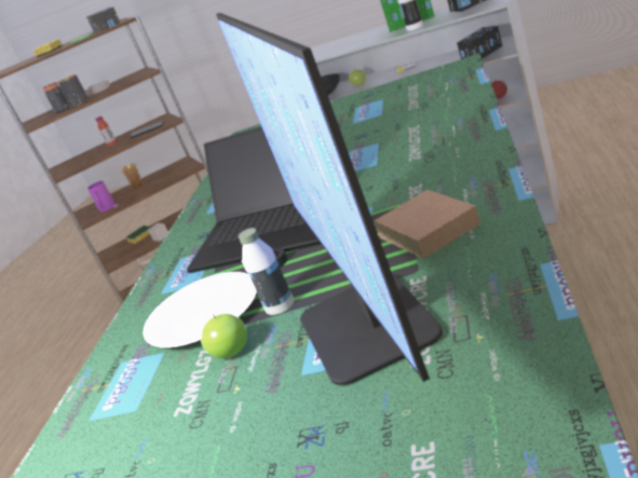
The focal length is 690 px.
[request] Give me the range from the camera to the plate at (198, 308). I need it in inches. A rough figure will do.
[reply] About 50 inches
[request] Checking: how far is the box at (426, 222) from the bottle at (265, 273), in inches? A rough figure will do.
[reply] About 11 inches
[request] I want the one farther from the camera, the bottle at (265, 273) or the monitor at (330, 212).
[reply] The bottle
